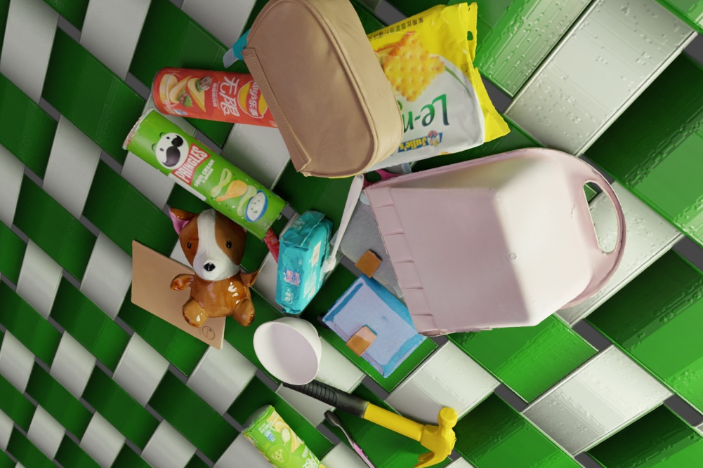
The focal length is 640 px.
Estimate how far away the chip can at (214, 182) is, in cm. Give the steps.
Edge pixels: (133, 125), (275, 219)
Actual size across the view ≈ 24.3 cm
Size in pixels = √((275 - 133)² + (219 - 125)²) = 170 px
Distance = focal length · actual size / size in pixels = 640 · 24.3 / 170 = 91.5 cm
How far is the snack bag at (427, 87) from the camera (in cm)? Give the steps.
Edge pixels: (437, 5), (437, 156)
Actual size across the view ≈ 17.9 cm
Size in pixels = 156 - 5 = 151 px
Distance = focal length · actual size / size in pixels = 640 · 17.9 / 151 = 75.9 cm
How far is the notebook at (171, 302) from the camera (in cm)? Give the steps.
Edge pixels: (133, 240), (220, 348)
Actual size across the view ≈ 24.9 cm
Size in pixels = √((220 - 133)² + (348 - 240)²) = 139 px
Distance = focal length · actual size / size in pixels = 640 · 24.9 / 139 = 114.6 cm
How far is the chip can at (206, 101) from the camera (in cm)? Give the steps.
Edge pixels: (151, 89), (266, 103)
Actual size across the view ≈ 15.8 cm
Size in pixels = √((266 - 151)² + (103 - 89)²) = 116 px
Distance = focal length · actual size / size in pixels = 640 · 15.8 / 116 = 87.2 cm
